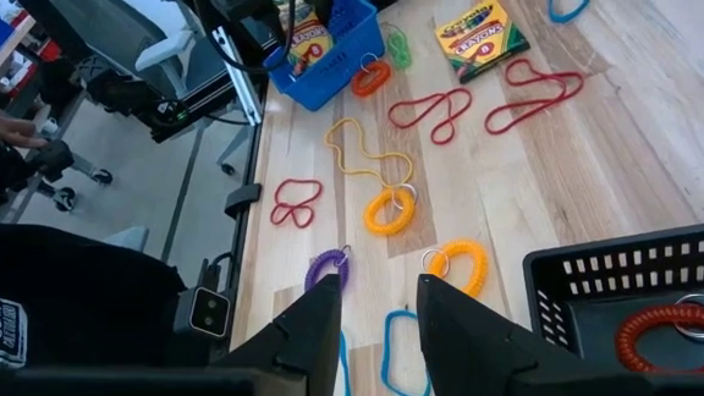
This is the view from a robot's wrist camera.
Is the strip of image to the left of the black slotted plastic bin seen at (598, 280) narrower than the strip to its right?

no

If this photo were flipped top-to-bottom, would the orange coil seen at (391, 227) be to the left or right of the red coil seen at (692, 315)?

left

Measured horizontally, which is nearer the right border of the photo: the red coil seen at (692, 315) or the orange coil seen at (391, 227)?

the red coil

Imagine walking toward the camera from a point far beyond both objects along its line of sight. Which would you reach second, the purple coil seen at (334, 256) or the red coil seen at (692, 315)?

the red coil

If the two objects were actually the same size, which would look smaller in the image, the purple coil seen at (334, 256) or the red coil seen at (692, 315)?

the purple coil

